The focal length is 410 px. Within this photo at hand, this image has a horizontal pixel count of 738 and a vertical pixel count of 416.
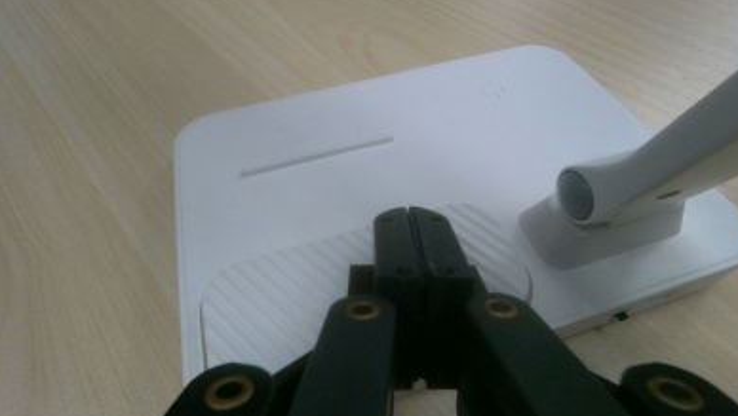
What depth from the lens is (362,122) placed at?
0.551ft

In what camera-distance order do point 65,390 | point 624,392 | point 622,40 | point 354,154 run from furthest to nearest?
point 622,40 > point 354,154 > point 65,390 > point 624,392

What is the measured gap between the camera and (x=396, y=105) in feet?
0.567

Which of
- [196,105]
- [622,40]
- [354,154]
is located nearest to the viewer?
[354,154]

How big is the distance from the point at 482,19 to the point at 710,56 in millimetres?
114

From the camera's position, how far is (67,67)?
0.210m

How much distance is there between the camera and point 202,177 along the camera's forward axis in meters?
0.154

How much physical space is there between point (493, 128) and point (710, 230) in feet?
0.257

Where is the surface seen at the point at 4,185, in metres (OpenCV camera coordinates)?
(-0.146, -0.009, 0.165)

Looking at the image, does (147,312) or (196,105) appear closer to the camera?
(147,312)

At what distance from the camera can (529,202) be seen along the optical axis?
13.1cm

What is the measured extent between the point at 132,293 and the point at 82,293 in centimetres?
1.7

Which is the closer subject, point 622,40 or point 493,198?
point 493,198

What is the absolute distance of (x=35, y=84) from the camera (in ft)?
0.663

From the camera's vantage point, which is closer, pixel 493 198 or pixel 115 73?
pixel 493 198

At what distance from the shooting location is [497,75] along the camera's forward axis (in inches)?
7.20

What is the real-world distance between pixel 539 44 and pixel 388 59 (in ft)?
0.259

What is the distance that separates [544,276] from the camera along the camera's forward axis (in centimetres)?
11.0

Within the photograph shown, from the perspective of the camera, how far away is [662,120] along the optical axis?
0.179 metres

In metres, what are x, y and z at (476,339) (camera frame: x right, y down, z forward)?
(0.017, 0.021, 0.067)

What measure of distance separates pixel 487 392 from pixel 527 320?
0.044 ft

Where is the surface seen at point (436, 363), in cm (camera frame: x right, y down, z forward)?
(1.3, 3.0, 8.0)

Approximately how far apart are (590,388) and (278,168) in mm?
125
